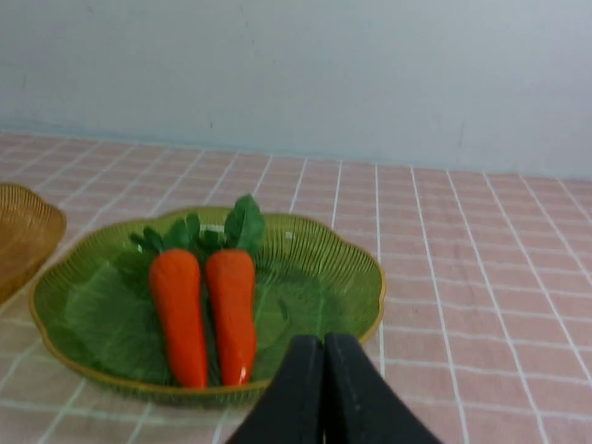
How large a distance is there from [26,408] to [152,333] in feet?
0.313

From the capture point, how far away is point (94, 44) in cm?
76.1

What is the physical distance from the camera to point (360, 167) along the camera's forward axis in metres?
0.748

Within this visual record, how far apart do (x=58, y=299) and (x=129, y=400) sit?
10.1cm

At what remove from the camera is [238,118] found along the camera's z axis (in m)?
0.782

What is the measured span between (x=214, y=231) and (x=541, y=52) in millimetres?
476

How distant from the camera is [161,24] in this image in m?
0.737

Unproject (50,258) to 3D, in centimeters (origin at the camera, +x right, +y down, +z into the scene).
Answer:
(-21.5, 3.2, 49.6)

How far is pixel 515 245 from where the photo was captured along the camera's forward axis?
0.569 metres

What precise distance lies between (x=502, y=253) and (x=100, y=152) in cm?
52.2

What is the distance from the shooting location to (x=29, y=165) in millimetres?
702

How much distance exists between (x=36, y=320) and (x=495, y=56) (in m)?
0.601

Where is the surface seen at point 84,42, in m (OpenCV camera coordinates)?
(-0.283, -0.239, 0.760)

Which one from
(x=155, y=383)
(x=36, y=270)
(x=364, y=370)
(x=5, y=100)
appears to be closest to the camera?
(x=364, y=370)

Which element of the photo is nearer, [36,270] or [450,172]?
[36,270]

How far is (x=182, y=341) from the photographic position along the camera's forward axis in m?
0.362

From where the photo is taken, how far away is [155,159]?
2.445 ft

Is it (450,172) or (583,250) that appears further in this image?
(450,172)

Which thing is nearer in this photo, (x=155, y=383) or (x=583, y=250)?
(x=155, y=383)

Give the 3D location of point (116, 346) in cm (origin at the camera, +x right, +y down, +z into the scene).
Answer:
(-12.6, 8.7, 39.5)

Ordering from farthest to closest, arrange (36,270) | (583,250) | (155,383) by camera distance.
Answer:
(583,250) → (36,270) → (155,383)

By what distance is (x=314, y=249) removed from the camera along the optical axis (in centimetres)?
49.6

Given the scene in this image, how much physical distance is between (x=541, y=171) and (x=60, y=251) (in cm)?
61.1
